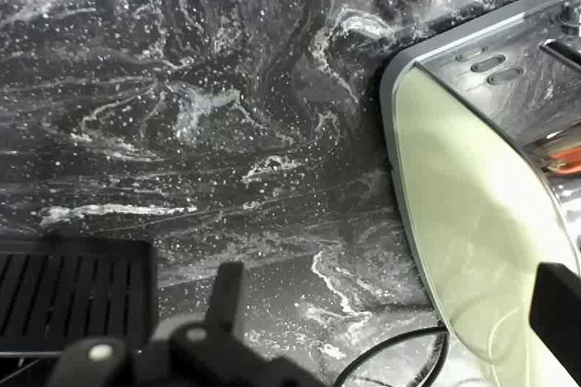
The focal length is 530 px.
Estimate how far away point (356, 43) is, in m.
0.33
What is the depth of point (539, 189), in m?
0.22
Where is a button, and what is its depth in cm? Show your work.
Pixel: (494, 60)
Edges: (471, 70), (504, 58)
Span in pixels = √((504 - 471)² + (70 - 58)²) = 35 px
Actual span ≈ 1.9 cm
Distance from the camera = focal length · actual span / span in pixels = 530 · 1.9 / 35 = 28.8 cm
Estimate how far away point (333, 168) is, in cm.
37.5
